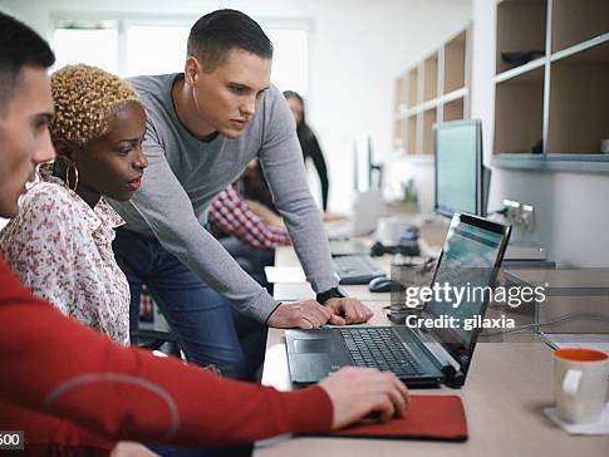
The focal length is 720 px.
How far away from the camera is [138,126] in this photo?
139 cm

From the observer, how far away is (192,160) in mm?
1941

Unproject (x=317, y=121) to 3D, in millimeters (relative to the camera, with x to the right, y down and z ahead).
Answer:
(125, -1064, 7124)

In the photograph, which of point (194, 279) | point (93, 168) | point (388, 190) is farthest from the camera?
point (388, 190)

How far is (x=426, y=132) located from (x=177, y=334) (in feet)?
9.52

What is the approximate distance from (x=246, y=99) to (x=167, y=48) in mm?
4656

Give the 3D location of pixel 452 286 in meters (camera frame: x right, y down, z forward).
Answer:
(0.29, 0.11, 1.38)

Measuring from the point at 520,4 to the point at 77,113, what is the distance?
1813 millimetres

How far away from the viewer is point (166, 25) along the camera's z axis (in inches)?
261

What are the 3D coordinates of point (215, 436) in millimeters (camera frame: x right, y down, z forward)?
(-106, 247, 857)

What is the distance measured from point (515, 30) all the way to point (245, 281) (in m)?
1.56

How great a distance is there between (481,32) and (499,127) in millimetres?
672

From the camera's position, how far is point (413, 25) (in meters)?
7.05

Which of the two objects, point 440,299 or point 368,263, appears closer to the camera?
point 440,299

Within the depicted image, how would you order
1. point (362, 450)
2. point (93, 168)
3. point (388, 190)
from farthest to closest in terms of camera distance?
point (388, 190), point (93, 168), point (362, 450)

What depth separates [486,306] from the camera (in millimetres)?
1154

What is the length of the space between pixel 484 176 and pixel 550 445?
1.43 m

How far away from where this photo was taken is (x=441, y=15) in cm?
702

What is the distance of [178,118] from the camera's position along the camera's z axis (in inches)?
73.5

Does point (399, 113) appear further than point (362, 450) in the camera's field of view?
Yes

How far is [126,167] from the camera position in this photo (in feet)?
4.59

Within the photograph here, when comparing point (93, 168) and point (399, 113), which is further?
point (399, 113)

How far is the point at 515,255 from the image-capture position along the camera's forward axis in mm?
2016
